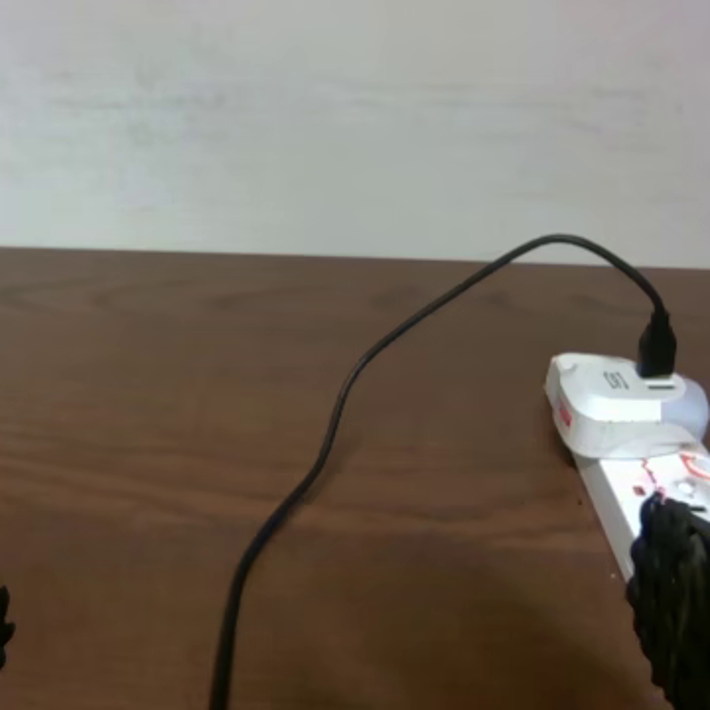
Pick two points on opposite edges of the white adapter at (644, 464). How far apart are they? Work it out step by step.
Real span: about 5.9 cm
Edge pixels: (589, 490), (700, 439)
Span in the image = sqrt((700 - 589)^2 + (490 - 439)^2) = 122 px
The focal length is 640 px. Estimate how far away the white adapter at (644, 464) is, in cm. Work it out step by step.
Distance = focal length * real span / span in the image = 640 * 5.9 / 122 = 31.0 cm
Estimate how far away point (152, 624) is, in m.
0.277
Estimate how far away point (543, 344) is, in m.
0.477
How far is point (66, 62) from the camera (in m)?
0.553
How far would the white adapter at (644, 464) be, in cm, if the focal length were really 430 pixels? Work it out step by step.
Distance = focal length * real span / span in the image = 430 * 5.9 / 122 = 20.8 cm
